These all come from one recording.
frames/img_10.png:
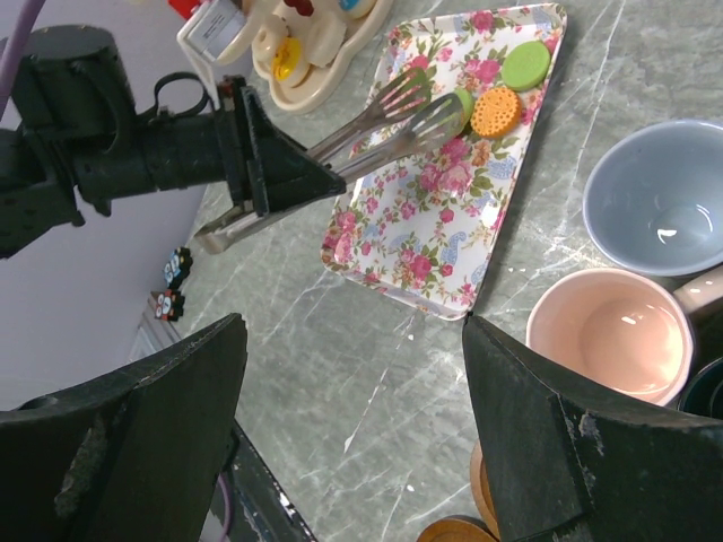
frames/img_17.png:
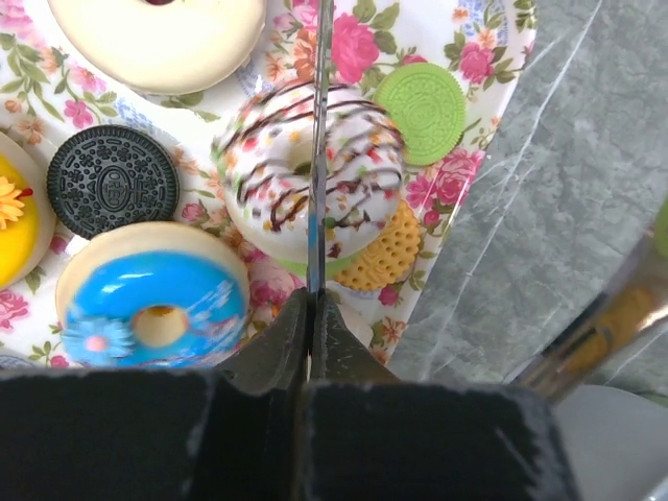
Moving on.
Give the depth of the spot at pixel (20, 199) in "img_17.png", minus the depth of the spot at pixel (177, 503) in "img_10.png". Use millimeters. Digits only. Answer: 38
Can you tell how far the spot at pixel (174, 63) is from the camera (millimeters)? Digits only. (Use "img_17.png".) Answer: 134
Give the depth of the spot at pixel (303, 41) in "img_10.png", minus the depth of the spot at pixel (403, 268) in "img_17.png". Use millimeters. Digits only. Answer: 414
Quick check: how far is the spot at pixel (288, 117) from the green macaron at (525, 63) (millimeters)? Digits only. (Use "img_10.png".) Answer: 361
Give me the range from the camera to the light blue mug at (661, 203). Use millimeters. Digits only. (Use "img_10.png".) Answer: 286
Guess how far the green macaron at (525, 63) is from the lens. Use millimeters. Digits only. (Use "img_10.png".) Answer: 399
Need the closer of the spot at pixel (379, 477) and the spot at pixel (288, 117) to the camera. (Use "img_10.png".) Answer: spot at pixel (379, 477)
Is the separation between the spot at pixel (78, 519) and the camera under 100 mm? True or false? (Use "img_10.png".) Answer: true
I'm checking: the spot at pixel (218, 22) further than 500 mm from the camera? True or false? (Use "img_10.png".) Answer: false
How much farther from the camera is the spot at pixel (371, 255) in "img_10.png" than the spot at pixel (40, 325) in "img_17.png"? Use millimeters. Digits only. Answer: 324
